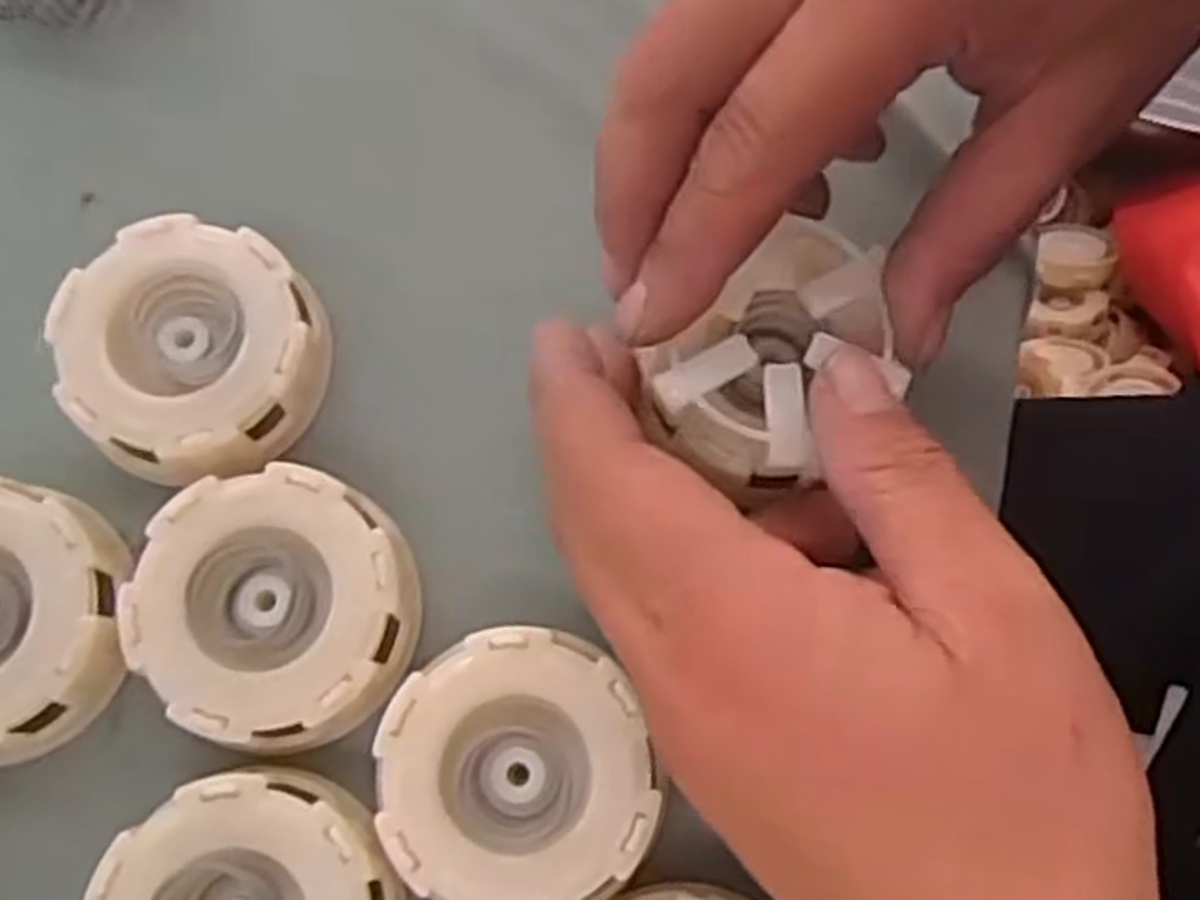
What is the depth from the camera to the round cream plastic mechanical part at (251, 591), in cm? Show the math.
Opposite edges: (116, 608), (422, 608)
Physical size across the view ≈ 6.9 cm
Size in pixels = 422 - 116 = 306 px
Focal length ≈ 1140 px
Depth = focal length · physical size / size in pixels = 1140 · 6.9 / 306 = 25.7 cm
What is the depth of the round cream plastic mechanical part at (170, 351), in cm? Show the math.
Opposite edges: (43, 336), (332, 336)
Physical size across the view ≈ 7.0 cm
Size in pixels = 332 - 43 = 289 px
Depth = focal length · physical size / size in pixels = 1140 · 7.0 / 289 = 27.6 cm
